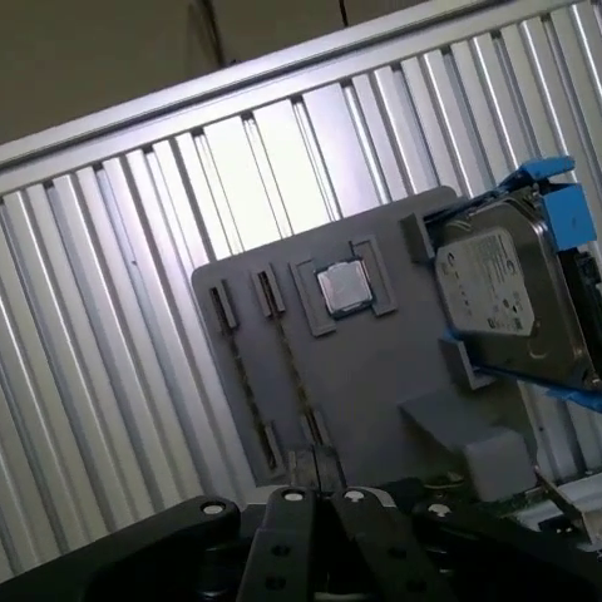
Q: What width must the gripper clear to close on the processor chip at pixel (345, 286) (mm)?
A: around 33 mm
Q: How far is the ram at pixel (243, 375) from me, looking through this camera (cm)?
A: around 36 cm
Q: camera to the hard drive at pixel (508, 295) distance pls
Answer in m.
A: around 0.27 m
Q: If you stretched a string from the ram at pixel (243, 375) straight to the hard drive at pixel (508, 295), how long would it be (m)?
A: around 0.19 m
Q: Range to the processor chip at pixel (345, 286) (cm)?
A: around 35 cm
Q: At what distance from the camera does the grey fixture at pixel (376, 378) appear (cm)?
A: around 36 cm
